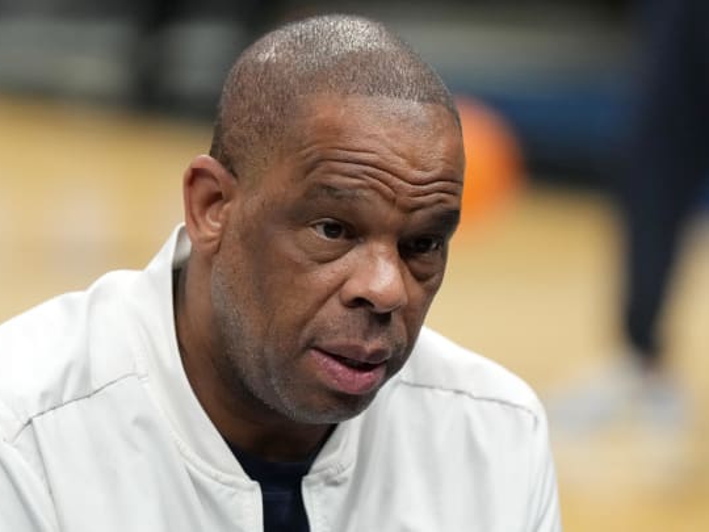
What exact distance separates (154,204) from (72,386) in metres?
15.8

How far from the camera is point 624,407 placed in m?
12.6

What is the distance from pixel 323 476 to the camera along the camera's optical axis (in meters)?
5.08

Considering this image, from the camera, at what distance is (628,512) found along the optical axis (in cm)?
1135

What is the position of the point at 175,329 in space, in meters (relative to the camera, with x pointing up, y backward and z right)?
(-0.08, -5.12, -0.23)

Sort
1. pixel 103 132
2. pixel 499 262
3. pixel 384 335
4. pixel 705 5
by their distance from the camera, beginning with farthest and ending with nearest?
pixel 103 132 → pixel 499 262 → pixel 705 5 → pixel 384 335

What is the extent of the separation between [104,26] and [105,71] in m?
0.49

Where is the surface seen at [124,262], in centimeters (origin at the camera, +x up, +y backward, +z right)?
(2, -1696, -98)

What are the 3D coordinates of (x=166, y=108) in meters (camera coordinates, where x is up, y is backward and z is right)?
(1.11, -28.23, -1.33)

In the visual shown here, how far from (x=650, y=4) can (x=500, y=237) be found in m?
7.35

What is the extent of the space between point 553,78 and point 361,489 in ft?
60.7

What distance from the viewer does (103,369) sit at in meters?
4.90

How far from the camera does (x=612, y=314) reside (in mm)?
14288

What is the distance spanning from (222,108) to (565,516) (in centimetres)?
622

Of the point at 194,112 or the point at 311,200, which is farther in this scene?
the point at 194,112

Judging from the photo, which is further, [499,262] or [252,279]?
[499,262]

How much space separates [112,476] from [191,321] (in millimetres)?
427

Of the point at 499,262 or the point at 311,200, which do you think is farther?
the point at 499,262

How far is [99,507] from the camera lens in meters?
4.70

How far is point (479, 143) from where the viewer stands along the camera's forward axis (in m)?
17.2

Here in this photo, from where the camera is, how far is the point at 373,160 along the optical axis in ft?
15.4

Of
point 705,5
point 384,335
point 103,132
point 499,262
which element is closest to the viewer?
point 384,335

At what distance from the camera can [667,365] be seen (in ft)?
41.3
